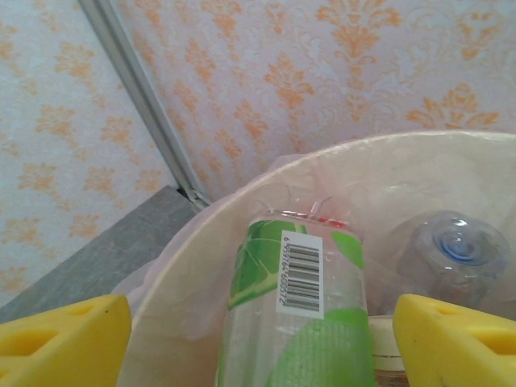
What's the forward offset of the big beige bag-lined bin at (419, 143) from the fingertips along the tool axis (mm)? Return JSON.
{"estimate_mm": 103}

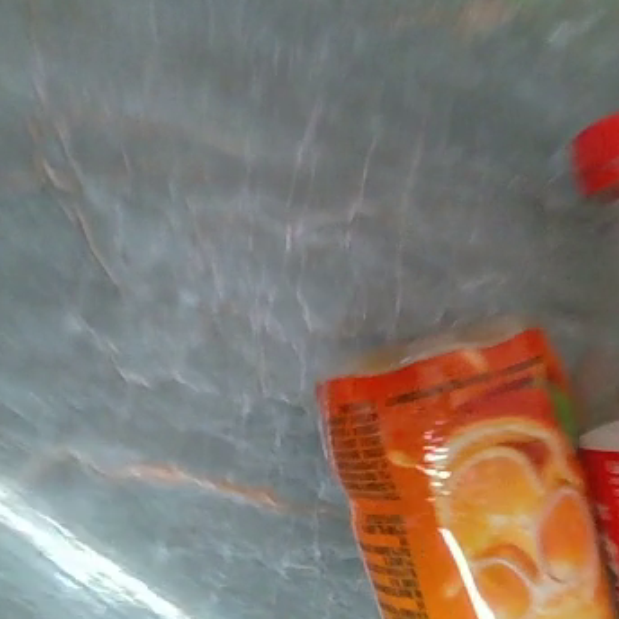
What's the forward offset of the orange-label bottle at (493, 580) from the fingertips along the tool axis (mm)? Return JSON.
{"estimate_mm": 45}

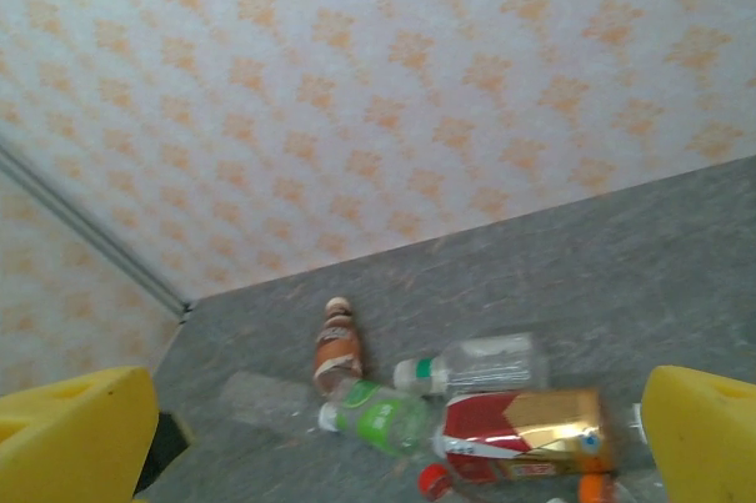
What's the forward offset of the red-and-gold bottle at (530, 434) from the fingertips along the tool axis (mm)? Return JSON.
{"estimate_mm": 212}

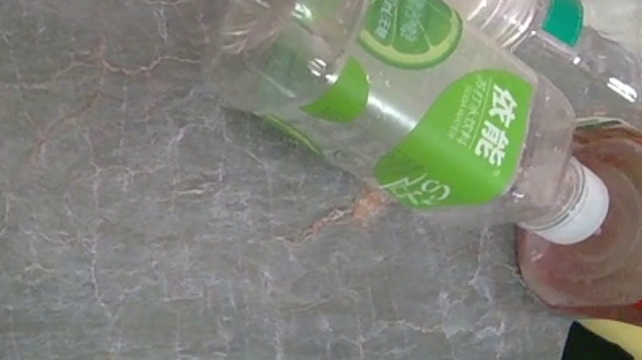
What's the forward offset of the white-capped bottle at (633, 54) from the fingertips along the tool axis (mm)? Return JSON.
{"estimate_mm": 166}

